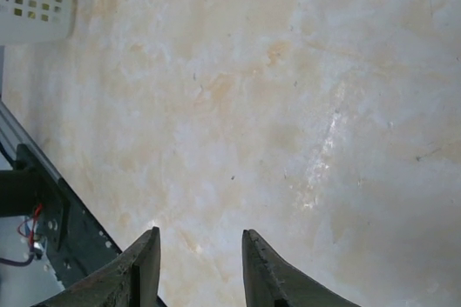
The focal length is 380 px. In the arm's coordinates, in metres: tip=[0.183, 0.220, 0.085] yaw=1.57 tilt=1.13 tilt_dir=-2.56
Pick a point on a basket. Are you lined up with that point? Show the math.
Basket: at (16, 12)
Going straight down, the gripper lands at: (311, 222)
Error right in the image ≈ -0.280 m
Error up in the image ≈ 0.183 m
Image right, in the arm's axes = (cos(yaw), sin(yaw)) = (cos(1.57), sin(1.57)) = (0.001, 1.000)
Image up, in the arm's axes = (-sin(yaw), cos(yaw)) = (-1.000, 0.001)
Move = error right × image right + error up × image up = -0.280 × (0.001, 1.000) + 0.183 × (-1.000, 0.001) = (-0.183, -0.280) m
Goal = tip + move = (0.183, 0.220) + (-0.183, -0.280) = (0.000, -0.060) m
Length of the move = √((-0.183)² + (-0.280)²) = 0.334 m
Lined up (within 0.02 m)? 0.334 ≥ 0.02, so no
